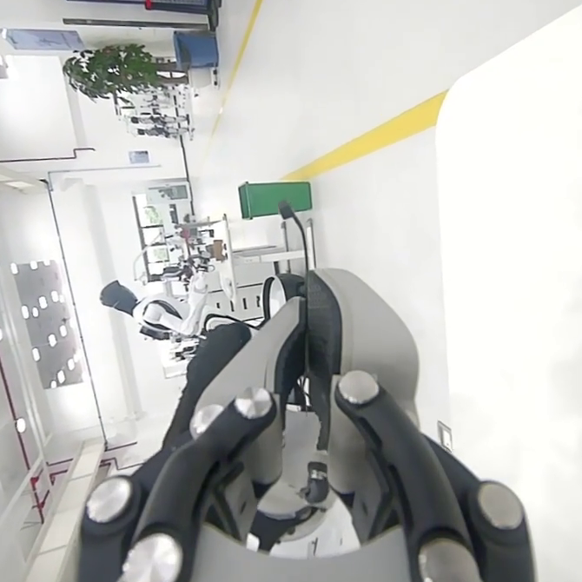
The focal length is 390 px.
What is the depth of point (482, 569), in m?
0.064
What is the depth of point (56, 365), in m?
6.838
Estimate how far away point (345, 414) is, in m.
0.086
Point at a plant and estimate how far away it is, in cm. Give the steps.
Position in the image: (110, 70)
Opposite edges: (67, 78), (159, 62)
Size in pixels = √((159 − 67)² + (78 − 62)²) = 93 px
Physical size ≈ 114.1 cm
Depth = focal length × physical size / size in pixels = 390 × 114.1 / 93 = 478.5 cm
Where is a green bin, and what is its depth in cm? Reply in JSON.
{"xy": [257, 198], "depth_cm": 257.1}
